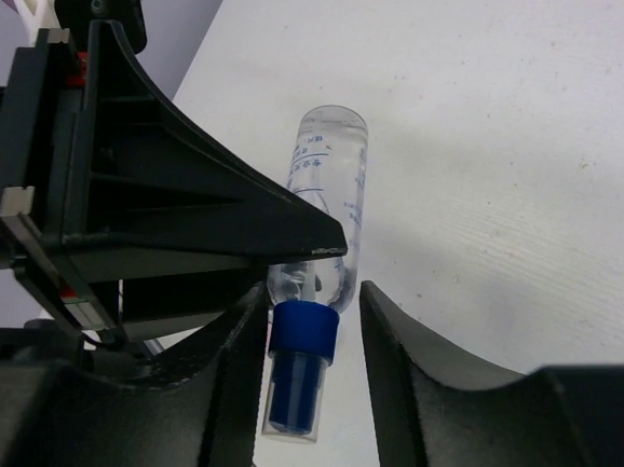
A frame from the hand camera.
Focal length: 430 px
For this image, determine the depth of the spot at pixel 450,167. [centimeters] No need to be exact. ~32 cm
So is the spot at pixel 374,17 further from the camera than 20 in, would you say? No
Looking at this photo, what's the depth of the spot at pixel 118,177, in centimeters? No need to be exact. ~12 cm
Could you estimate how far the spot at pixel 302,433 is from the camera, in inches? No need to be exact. ~5 in
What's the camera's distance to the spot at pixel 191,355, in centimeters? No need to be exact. ~9 cm
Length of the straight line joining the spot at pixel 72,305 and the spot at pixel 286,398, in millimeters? ~73 mm
